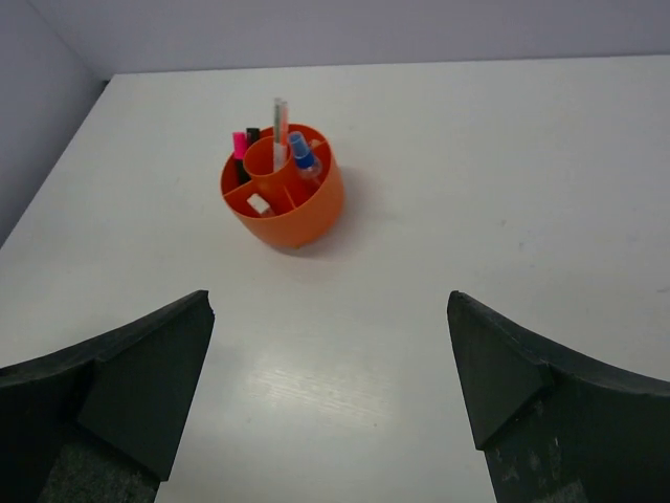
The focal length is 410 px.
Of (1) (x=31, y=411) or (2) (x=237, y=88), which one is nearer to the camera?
(1) (x=31, y=411)

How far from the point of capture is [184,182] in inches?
26.04

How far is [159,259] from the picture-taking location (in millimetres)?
602

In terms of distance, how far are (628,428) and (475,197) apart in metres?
0.503

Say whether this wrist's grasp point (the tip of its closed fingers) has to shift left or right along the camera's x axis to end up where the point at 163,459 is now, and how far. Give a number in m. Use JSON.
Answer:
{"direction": "left", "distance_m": 0.043}

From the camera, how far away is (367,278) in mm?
513

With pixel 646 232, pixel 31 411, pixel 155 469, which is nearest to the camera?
pixel 31 411

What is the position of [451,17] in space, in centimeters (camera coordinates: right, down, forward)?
(15.8, -33.9, 59.7)

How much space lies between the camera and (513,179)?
529 mm

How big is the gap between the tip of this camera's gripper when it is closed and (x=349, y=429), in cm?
33.7

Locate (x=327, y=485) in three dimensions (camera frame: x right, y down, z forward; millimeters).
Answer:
(-18, 243, 417)

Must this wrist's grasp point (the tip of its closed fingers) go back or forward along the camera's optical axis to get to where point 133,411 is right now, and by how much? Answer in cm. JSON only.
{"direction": "back", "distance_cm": 5.4}

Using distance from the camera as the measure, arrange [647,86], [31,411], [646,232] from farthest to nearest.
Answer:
[647,86]
[646,232]
[31,411]

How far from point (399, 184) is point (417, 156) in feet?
0.173

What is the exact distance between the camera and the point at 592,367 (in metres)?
0.080

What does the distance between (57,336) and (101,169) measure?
30.6 cm

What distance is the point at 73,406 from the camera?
75mm

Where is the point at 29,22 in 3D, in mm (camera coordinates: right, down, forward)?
(-583, -418, 755)

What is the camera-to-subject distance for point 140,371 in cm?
9.8

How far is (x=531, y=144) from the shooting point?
54.8 centimetres

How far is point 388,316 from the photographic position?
484 millimetres

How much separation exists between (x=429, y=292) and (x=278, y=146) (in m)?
0.248

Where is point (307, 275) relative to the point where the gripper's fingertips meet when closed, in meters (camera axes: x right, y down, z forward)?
(-0.042, 0.015, 0.385)

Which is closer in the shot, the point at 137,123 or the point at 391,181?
the point at 391,181

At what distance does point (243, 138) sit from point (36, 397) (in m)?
0.483

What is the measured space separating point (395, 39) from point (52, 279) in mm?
657
